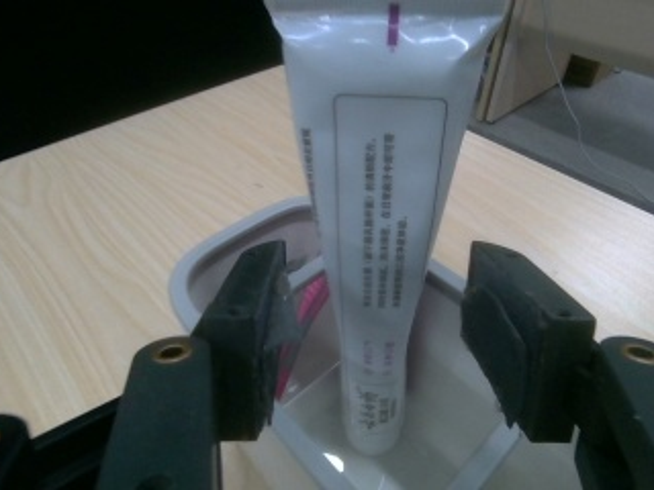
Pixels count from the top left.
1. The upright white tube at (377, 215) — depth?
111 millimeters
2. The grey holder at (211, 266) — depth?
161 millimeters
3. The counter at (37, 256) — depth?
318 millimeters
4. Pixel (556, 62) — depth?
1753 millimeters
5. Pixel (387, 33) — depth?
87 millimeters
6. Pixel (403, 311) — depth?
134 millimeters
